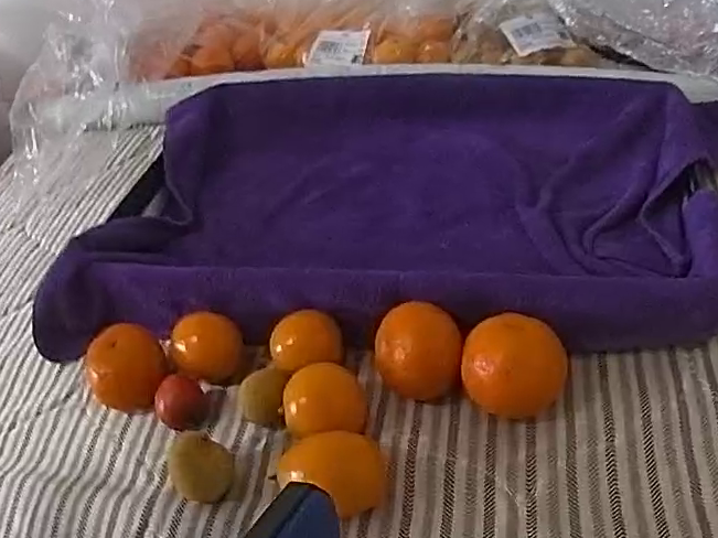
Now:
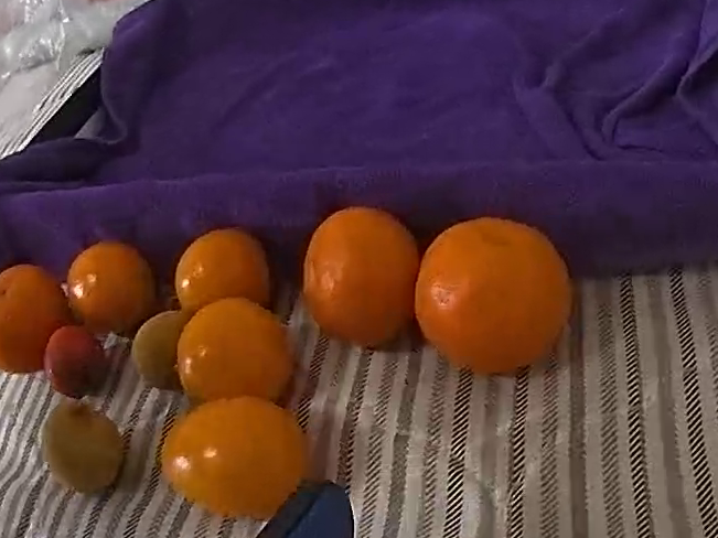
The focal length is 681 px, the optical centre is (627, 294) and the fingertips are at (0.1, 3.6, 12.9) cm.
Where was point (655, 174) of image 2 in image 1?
[623, 283]
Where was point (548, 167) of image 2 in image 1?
[546, 275]
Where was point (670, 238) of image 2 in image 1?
[633, 329]
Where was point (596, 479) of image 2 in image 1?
[585, 492]
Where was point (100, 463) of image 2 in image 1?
[217, 480]
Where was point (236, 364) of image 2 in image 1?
[330, 409]
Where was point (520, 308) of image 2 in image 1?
[535, 375]
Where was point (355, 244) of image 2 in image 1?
[417, 328]
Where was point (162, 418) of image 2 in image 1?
[261, 447]
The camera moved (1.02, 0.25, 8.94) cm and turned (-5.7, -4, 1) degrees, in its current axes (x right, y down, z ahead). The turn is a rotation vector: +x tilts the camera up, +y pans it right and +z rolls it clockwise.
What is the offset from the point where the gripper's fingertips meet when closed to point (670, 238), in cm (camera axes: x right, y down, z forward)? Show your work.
Same point in image 1: (633, 329)
Lens distortion: small
Corrected for the turn = (633, 329) rotated by (5.7, 4, -1) degrees = (681, 261)
Disparity in y = 261 − 238 = 23 px
Pixels from centre = 261 − 294 = -33 px
Depth = (focal length × move down − pixels from centre × move ahead) / disparity = (681 × 0.25 − (-33) × 8.94) / 23 = (170.25 − (-295.02)) / 23 = 465.27 / 23 = 20.2 cm
Right of the camera = (x − centre x) × depth / focal length = (670 − 627) × 20.2 / 681 = 1.3 cm
Down from the camera = (y − centre y) × depth / focal length = (238 − 294) × 20.2 / 681 = -1.7 cm
Offset = (right, down, depth) − fingertips = (1.3, -1.7, 20.2) − (0.1, 3.6, 12.9) = (1.2, -5.3, 7.3) cm
If I closed now, would that point be between the fingertips? no
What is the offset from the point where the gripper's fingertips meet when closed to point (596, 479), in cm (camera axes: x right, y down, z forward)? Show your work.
Same point in image 1: (585, 492)
Lens distortion: too large to triangulate
Estimated depth ≈ 16.8 cm
Right of the camera = (x − centre x) × depth / focal length = (596 − 627) × 16.8 / 681 = -0.8 cm
Down from the camera = (y − centre y) × depth / focal length = (479 − 294) × 16.8 / 681 = 4.6 cm
Offset = (right, down, depth) − fingertips = (-0.8, 4.6, 16.8) − (0.1, 3.6, 12.9) = (-0.9, 1.0, 3.9) cm
If I closed now, would that point be between the fingertips? no
